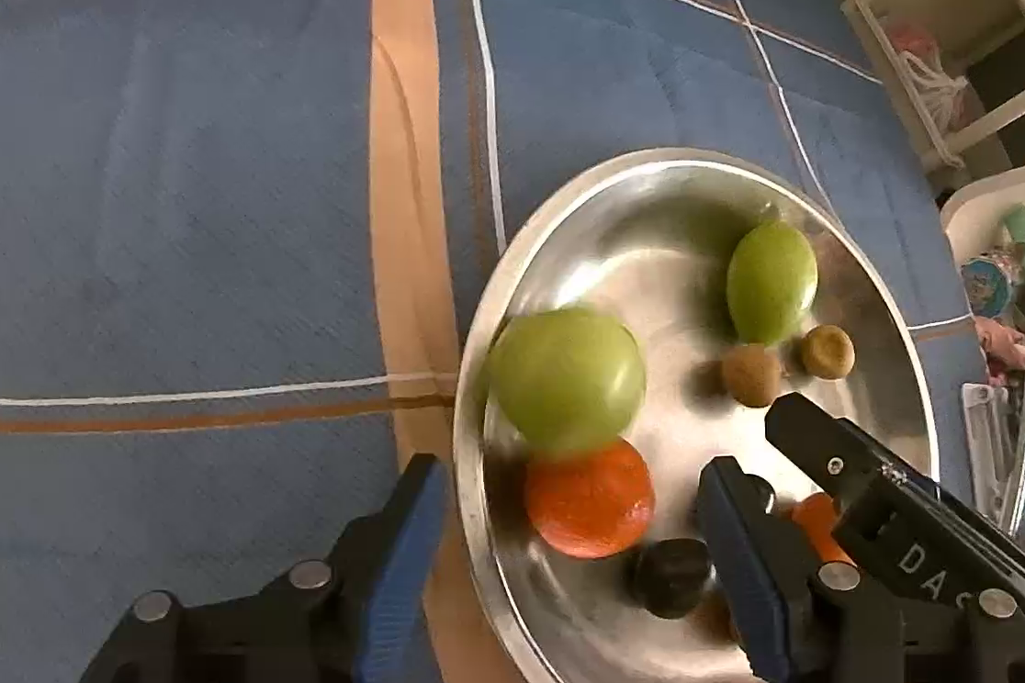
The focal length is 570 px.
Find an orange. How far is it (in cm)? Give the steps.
Pixel: (590, 510)
Edge pixels: (529, 521), (652, 487)
Size in the image = sqrt((652 - 529)^2 + (521 - 487)^2) = 128 px
Actual size ≈ 3.6 cm
Distance from the camera = focal length * actual size / size in the image = 570 * 3.6 / 128 = 16.0 cm
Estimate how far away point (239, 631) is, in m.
0.063
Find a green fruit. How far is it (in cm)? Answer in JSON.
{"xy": [568, 379], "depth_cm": 13.3}
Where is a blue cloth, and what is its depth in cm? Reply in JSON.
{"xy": [145, 149], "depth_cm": 13.8}
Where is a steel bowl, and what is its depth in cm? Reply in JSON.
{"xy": [560, 669], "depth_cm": 12.9}
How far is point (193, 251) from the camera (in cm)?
14.0
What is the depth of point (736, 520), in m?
0.092
